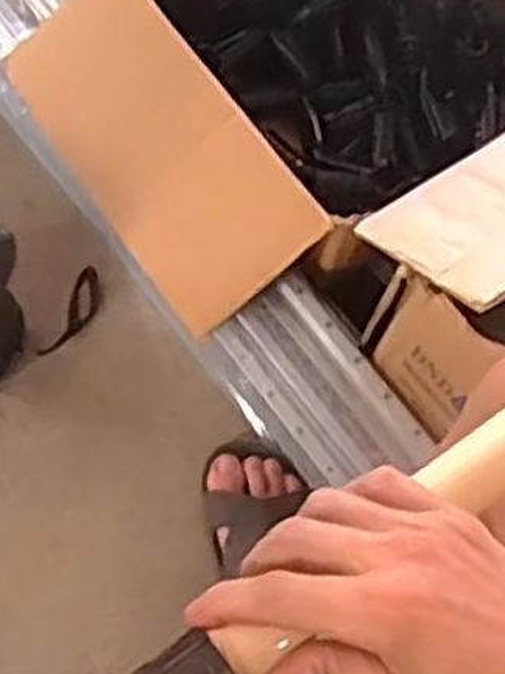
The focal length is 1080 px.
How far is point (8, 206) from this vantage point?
99.5 centimetres

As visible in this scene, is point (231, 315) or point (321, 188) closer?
point (231, 315)

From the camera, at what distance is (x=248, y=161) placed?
0.822 m

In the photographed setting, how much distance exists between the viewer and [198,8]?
0.910m

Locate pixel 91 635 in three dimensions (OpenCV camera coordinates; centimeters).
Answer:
(-13.3, 24.6, 89.4)

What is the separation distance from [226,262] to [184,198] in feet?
0.203

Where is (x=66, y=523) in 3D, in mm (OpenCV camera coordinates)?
(-161, 161, 932)

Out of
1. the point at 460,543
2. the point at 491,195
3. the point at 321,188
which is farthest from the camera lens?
the point at 321,188

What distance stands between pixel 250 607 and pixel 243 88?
24.13 inches

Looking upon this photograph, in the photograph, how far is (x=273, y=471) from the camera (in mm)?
927

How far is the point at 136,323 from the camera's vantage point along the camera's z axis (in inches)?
39.38

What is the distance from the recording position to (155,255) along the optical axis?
0.836 meters

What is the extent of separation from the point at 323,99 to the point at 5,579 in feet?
1.621

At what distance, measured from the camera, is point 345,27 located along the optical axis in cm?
93.7

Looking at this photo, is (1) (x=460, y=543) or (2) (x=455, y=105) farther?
(2) (x=455, y=105)

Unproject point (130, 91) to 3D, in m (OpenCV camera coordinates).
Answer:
(-0.096, -0.193, 0.846)

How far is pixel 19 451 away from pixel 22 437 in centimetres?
1.3

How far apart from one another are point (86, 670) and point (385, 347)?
14.14 inches

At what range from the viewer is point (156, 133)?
0.840 m

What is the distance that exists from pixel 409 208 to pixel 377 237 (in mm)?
34

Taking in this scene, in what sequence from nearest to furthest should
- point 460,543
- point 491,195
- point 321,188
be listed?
point 460,543 → point 491,195 → point 321,188

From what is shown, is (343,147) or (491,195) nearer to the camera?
(491,195)

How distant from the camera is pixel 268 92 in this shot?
93.4 centimetres
